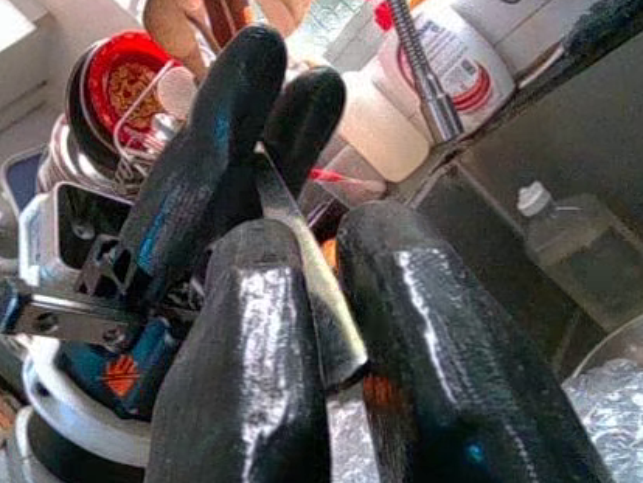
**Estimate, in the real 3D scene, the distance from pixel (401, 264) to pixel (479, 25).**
Just about 61.4 centimetres.

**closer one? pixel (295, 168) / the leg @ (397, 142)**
This photo doesn't show any leg.

